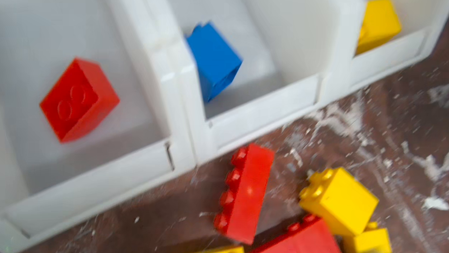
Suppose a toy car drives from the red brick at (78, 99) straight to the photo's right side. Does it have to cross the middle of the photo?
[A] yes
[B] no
[A] yes
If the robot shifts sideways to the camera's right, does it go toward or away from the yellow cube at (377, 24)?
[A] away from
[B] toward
[B] toward
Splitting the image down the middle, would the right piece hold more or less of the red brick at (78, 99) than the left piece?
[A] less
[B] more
[A] less
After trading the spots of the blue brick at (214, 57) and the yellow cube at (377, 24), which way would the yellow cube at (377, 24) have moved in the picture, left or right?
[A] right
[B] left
[B] left
